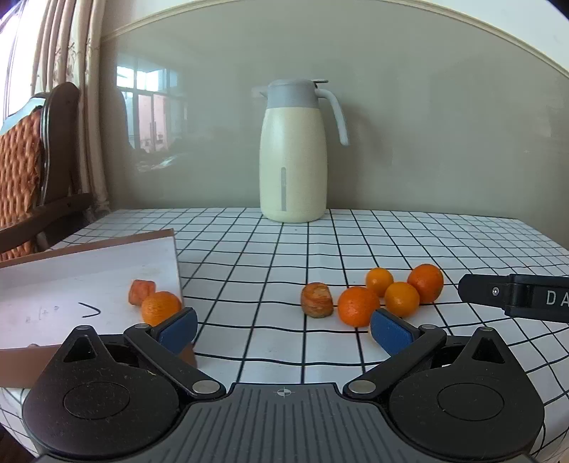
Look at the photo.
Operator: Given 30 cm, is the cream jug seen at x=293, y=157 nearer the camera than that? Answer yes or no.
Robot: No.
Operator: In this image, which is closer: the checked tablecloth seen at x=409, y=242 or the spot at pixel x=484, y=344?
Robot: The spot at pixel x=484, y=344.
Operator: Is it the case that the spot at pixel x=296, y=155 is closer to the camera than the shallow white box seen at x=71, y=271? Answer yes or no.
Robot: No.
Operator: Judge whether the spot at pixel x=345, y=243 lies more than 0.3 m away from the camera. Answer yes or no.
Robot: Yes.
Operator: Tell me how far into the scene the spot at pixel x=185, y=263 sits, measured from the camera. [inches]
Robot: 13.9 in.
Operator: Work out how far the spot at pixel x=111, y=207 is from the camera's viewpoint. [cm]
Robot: 67.1 cm.
